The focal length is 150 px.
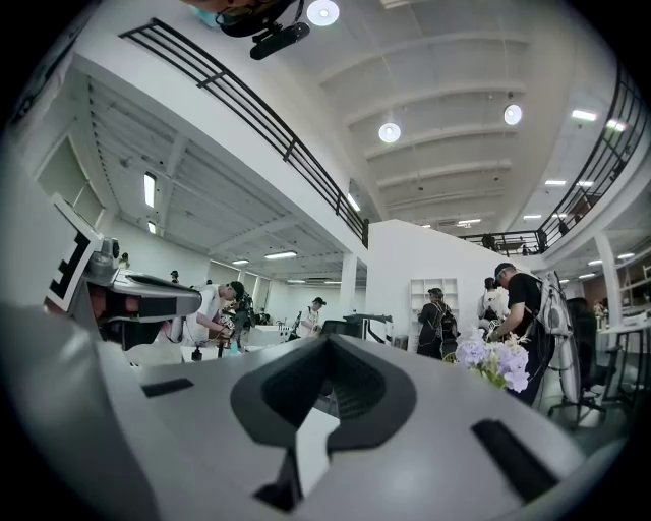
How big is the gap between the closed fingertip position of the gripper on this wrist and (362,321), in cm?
263.7

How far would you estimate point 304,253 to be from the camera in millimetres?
4684

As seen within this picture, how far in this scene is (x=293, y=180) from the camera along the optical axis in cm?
209.7

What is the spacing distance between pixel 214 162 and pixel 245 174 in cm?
71.2

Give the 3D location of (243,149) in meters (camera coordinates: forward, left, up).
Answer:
(1.403, 0.952, 1.277)

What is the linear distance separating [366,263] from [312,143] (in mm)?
3297

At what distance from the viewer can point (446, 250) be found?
3.15 metres

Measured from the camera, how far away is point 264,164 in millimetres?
1661

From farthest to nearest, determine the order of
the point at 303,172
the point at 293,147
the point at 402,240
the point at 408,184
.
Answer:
the point at 408,184 > the point at 402,240 > the point at 303,172 > the point at 293,147

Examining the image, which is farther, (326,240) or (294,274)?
(294,274)

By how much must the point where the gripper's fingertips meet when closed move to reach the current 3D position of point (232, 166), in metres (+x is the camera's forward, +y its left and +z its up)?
(1.349, 1.090, 1.149)

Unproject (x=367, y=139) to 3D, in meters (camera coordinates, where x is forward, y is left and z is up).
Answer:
(4.450, -1.427, 4.207)

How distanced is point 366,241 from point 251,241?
3430mm

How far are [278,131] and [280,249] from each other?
3179 mm

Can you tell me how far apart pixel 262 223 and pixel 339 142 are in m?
3.00

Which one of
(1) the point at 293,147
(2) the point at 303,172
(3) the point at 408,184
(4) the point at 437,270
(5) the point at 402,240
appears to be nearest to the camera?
(1) the point at 293,147

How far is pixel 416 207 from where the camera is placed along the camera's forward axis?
675.1 cm

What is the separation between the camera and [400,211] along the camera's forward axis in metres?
7.27

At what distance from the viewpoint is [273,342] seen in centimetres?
416.7

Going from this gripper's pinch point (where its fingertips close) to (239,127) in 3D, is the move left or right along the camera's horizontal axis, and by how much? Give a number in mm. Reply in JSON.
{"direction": "left", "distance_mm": 1037}

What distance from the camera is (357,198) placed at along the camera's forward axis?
642.3 cm

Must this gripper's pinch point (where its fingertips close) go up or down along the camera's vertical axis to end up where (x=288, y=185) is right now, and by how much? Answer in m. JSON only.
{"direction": "up", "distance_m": 1.098}

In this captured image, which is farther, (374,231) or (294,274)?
(294,274)

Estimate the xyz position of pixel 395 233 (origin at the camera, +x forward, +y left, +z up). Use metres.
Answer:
(4.029, -1.904, 0.751)

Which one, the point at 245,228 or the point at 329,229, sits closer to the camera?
the point at 329,229

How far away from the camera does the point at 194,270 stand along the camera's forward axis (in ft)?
17.15

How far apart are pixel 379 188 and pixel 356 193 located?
1.14m
